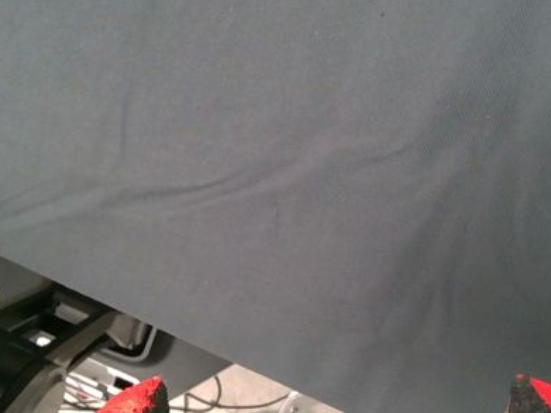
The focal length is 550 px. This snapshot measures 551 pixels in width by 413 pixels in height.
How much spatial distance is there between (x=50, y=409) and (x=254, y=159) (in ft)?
1.556

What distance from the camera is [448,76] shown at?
213mm

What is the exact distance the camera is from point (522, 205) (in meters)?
0.219

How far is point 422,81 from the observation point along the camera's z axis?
0.216m

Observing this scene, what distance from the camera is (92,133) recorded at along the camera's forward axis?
0.252m

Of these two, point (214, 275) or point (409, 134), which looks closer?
point (409, 134)

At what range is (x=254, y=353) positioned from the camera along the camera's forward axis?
26.5 cm

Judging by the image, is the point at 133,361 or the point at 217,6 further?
the point at 133,361

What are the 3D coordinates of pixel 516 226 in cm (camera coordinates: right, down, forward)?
(10.0, 0.8, 22.1)

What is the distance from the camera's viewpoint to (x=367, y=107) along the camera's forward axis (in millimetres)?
224

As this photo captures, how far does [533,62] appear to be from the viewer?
0.205m

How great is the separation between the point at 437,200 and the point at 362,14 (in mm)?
79

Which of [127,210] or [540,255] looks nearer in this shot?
[540,255]

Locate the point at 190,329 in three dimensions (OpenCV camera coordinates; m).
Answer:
(-0.042, 0.061, 0.269)

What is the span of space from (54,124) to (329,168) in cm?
12.7

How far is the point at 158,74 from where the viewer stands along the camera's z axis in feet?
0.783

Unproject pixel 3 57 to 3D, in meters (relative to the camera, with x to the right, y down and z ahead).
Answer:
(-0.119, -0.065, 0.249)

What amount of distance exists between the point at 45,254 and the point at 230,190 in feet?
0.337

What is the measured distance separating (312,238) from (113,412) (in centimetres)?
16.8

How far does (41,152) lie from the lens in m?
0.259

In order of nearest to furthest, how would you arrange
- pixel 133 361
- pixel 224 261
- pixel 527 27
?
pixel 527 27
pixel 224 261
pixel 133 361

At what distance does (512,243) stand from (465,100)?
6.2cm

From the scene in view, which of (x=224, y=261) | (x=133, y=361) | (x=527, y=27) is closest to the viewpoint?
(x=527, y=27)
